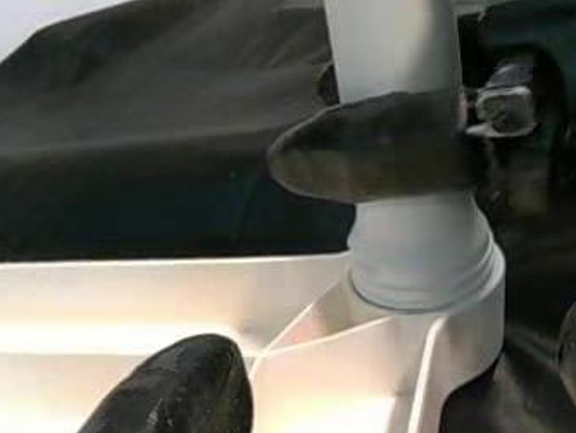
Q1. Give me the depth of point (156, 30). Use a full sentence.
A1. The camera is separated from point (156, 30) by 573 mm.

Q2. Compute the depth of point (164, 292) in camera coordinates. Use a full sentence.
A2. The distance between the lens and point (164, 292) is 281 mm.

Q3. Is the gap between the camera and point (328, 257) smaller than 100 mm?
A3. no

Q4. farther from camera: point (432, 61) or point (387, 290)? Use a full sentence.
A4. Between point (432, 61) and point (387, 290), the object deeper in the scene is point (387, 290).

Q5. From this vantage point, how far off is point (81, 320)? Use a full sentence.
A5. The camera is separated from point (81, 320) by 298 mm.

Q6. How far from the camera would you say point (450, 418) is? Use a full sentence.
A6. The camera sees point (450, 418) at a depth of 230 mm.

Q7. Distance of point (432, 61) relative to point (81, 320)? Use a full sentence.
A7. The Euclidean distance from point (81, 320) to point (432, 61) measures 186 mm.

